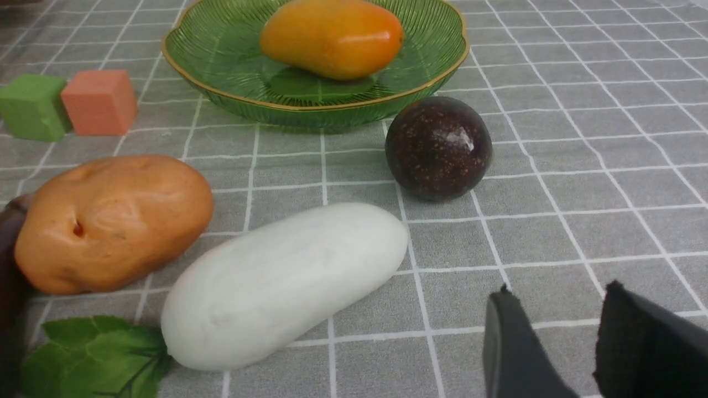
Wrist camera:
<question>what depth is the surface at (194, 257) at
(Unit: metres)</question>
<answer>Roughly 0.287 m</answer>
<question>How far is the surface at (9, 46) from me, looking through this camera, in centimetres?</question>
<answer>Roughly 49.5 cm</answer>
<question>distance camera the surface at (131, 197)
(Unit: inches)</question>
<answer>Roughly 9.7 in</answer>
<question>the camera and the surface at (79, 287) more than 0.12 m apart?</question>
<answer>Yes</answer>
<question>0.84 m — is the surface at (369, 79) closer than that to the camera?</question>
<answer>Yes</answer>
